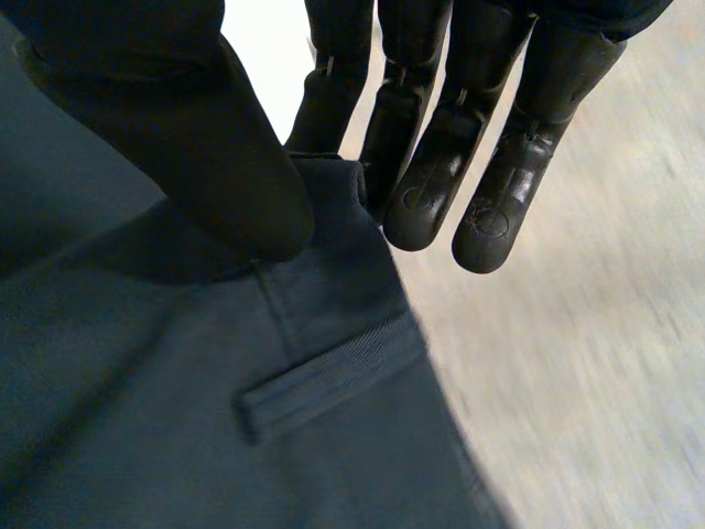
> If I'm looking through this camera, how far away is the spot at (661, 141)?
22.6 inches
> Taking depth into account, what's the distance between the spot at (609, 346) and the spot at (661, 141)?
11.3 inches
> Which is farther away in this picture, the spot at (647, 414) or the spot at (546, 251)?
the spot at (546, 251)
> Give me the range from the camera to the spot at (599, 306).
21.2 inches
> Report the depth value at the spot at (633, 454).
18.9 inches
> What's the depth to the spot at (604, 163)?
23.3 inches
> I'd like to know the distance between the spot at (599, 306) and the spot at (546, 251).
3.7 inches
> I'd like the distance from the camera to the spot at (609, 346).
20.5 inches
